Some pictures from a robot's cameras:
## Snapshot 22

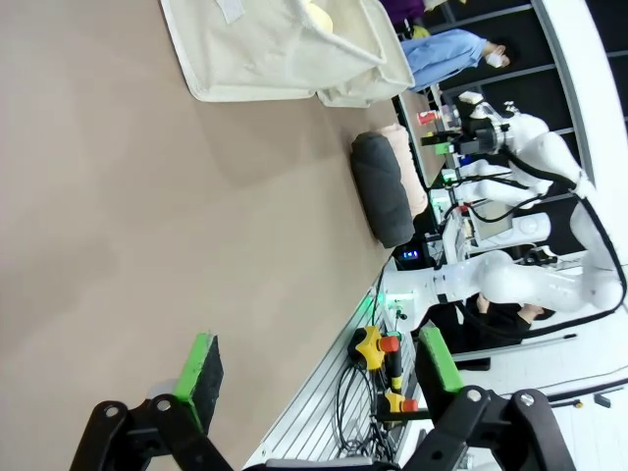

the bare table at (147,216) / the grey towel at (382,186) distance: 44.0 cm
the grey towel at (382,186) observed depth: 60.8 cm
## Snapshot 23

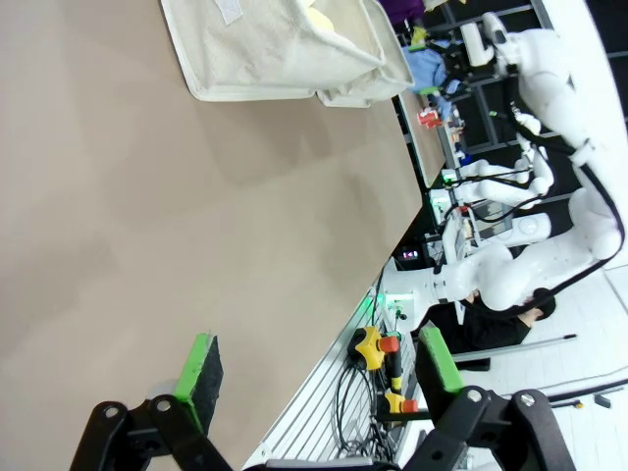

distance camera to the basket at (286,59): 29.5 cm
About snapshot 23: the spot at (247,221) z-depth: 35.3 cm
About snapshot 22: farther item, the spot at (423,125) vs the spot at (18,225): the spot at (423,125)
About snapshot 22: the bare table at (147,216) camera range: 24.9 cm
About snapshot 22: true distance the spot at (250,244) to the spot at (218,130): 12.1 cm
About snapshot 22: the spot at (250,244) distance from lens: 35.1 cm
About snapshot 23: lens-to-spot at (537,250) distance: 80.7 cm
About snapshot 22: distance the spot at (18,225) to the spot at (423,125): 235.5 cm
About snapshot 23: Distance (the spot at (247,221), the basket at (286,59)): 16.2 cm
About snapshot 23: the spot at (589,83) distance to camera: 292.6 cm
